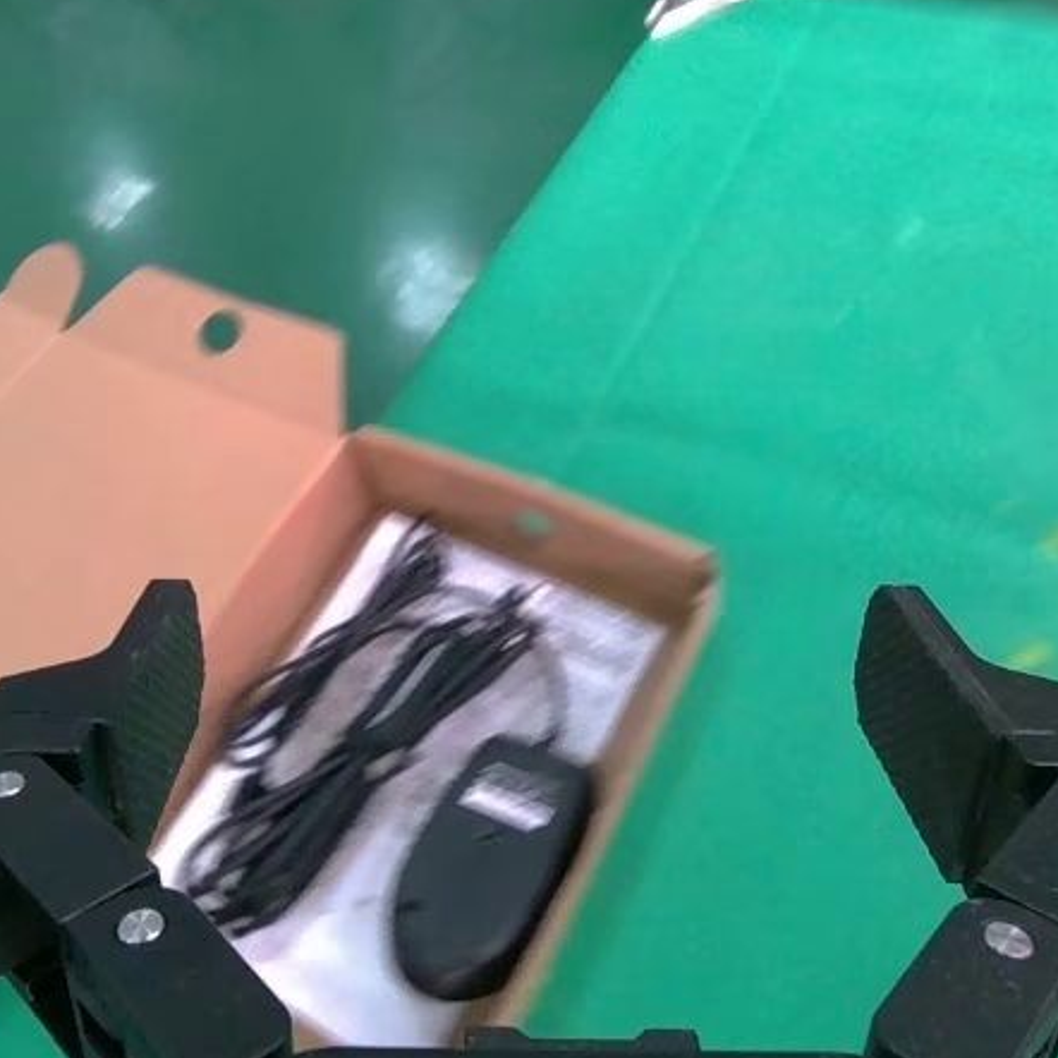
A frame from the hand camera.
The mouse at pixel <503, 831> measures 5 centimetres across.
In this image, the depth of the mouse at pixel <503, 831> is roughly 38 centimetres.
